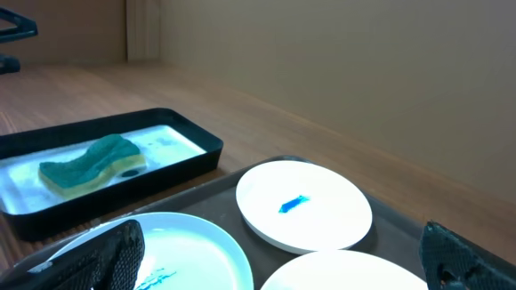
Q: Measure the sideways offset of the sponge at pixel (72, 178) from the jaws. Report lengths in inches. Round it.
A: left by 10 in
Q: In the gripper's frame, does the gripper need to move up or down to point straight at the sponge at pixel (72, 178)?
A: down
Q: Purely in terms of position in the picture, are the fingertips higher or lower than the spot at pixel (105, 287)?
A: higher
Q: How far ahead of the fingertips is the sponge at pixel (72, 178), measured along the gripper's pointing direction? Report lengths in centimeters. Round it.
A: 22 cm
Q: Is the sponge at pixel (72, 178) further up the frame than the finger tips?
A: yes
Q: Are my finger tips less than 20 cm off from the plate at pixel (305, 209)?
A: no
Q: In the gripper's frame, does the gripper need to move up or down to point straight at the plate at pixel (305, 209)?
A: down
